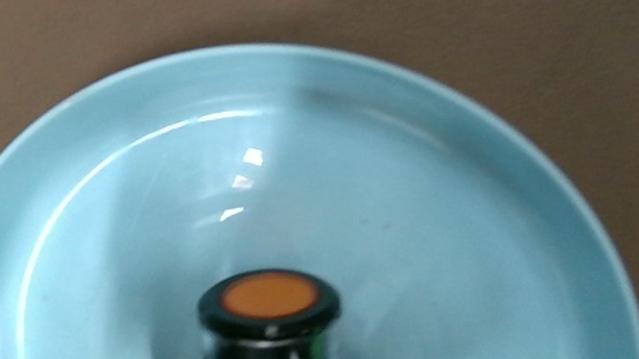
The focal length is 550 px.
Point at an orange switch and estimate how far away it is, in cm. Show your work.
Location: (270, 311)
Opposite edges: (221, 295), (320, 295)
Size in pixels = 320 - 221 = 99 px
Actual size ≈ 2.4 cm
Distance from the camera = focal length · actual size / size in pixels = 550 · 2.4 / 99 = 13.3 cm
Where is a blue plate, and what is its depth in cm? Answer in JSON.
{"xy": [438, 187], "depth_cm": 13.2}
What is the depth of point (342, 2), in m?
0.134
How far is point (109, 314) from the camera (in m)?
0.152
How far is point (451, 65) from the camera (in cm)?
13.5
